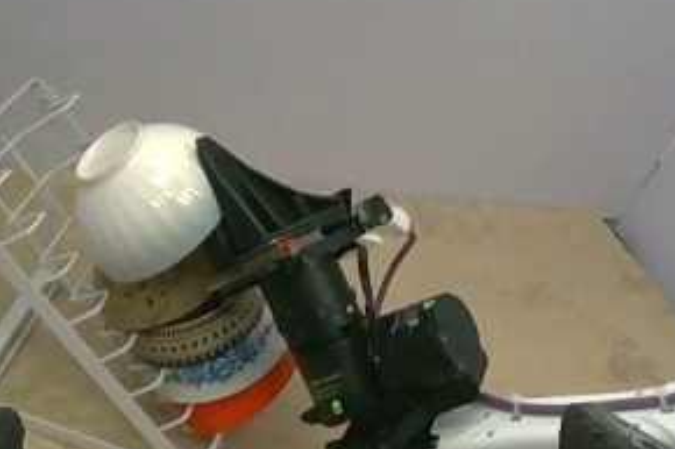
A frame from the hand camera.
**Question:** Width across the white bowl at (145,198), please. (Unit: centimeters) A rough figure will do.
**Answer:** about 9 centimeters

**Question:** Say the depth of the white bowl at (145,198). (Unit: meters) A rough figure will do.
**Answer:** about 0.57 meters

